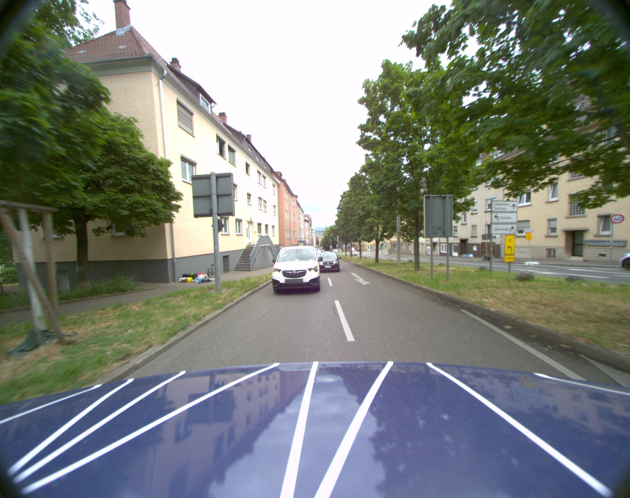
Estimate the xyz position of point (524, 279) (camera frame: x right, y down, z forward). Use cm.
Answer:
(769, 102, 816)

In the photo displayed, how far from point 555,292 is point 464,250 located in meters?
27.6

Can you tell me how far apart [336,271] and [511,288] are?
1035cm

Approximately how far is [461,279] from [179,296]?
36.6 ft

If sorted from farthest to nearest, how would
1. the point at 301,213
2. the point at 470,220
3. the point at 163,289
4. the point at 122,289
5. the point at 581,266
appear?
the point at 301,213 > the point at 470,220 > the point at 581,266 > the point at 163,289 > the point at 122,289

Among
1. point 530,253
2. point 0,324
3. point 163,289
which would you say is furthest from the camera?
point 530,253

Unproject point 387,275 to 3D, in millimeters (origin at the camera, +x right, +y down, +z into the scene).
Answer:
(3873, 1301, 12045)

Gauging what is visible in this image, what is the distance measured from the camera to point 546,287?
7.51m

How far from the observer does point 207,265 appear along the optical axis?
44.7 ft

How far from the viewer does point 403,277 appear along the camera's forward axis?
34.0 ft

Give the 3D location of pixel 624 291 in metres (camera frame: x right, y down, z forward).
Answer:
(9.03, 1.17, 6.49)

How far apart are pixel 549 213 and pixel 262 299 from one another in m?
25.3

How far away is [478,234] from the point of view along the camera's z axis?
27740mm

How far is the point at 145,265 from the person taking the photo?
10.3 meters

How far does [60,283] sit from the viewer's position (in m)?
11.1

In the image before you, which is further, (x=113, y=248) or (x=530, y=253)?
(x=530, y=253)

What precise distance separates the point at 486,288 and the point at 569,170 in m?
4.16

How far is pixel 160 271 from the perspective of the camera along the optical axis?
33.7 feet

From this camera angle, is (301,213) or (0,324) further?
(301,213)

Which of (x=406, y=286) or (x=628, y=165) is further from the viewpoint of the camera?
(x=406, y=286)

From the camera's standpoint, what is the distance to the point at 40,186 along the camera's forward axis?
10.6 feet

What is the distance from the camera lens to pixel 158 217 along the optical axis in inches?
294

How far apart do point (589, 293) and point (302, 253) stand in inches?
356
